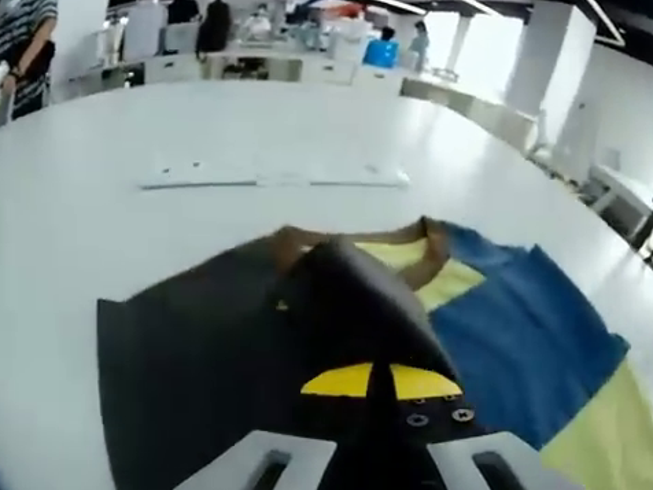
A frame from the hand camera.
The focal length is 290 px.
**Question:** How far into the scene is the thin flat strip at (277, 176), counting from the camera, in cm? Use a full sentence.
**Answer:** Seen from the camera, the thin flat strip at (277, 176) lies at a depth of 28.9 cm.

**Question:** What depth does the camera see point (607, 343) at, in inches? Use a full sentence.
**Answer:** The depth of point (607, 343) is 5.5 in.

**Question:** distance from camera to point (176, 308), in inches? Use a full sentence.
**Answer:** From where the picture was taken, point (176, 308) is about 6.0 in away.

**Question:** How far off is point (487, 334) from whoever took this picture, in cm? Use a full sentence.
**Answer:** Measured from the camera, point (487, 334) is 16.3 cm away.

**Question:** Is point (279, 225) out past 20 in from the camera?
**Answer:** no

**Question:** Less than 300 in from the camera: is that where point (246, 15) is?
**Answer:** yes

